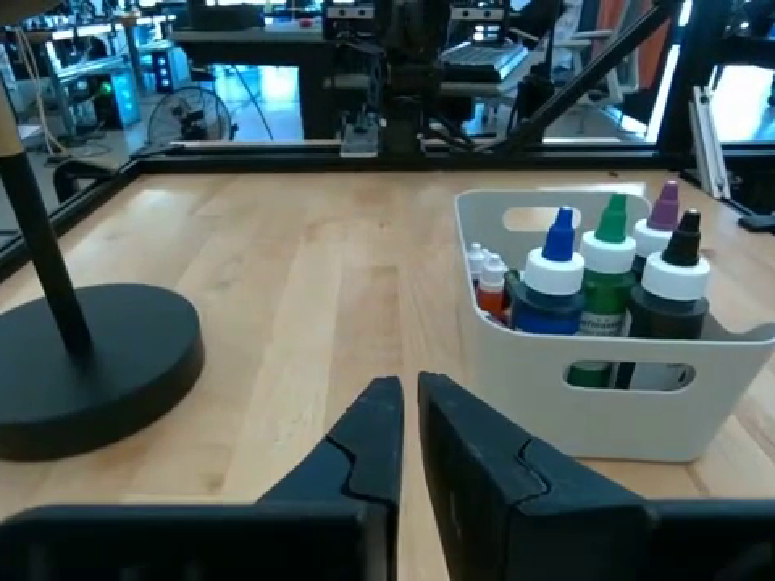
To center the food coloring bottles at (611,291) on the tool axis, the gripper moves 117 mm to the right and 31 mm down.
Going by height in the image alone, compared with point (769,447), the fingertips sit higher.
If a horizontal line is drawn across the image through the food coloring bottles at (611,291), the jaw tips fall below it.
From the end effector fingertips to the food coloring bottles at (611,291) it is 193 mm.
